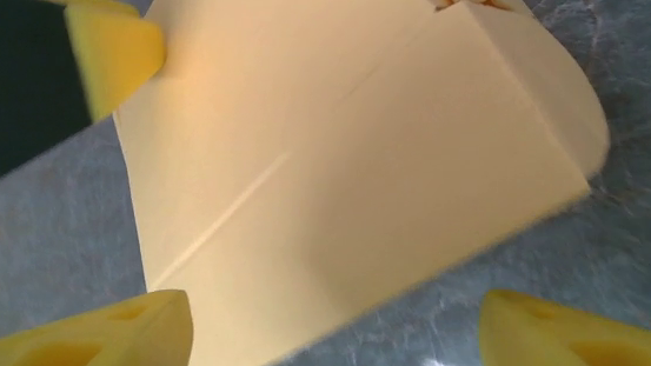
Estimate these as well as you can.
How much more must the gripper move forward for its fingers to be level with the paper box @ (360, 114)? Roughly 2.6 centimeters ahead of the tips.
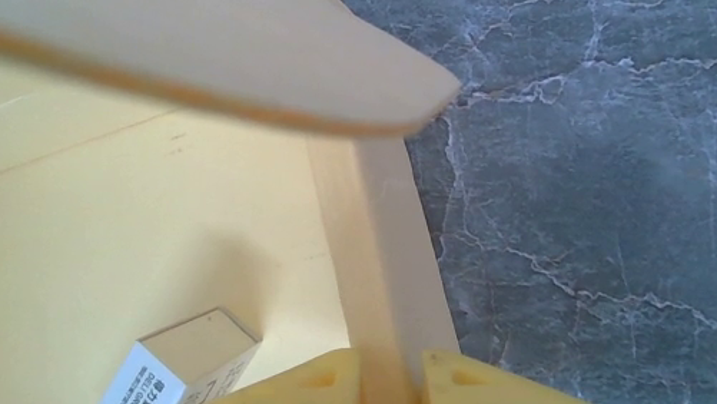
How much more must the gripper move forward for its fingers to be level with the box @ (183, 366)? Roughly 1.5 centimeters ahead of the tips.
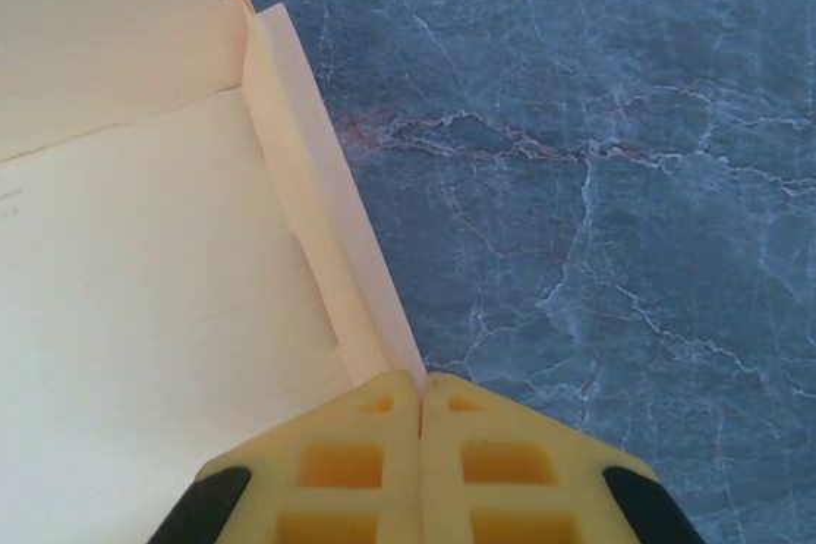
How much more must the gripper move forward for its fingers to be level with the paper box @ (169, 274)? Roughly 3.2 centimeters ahead of the tips.
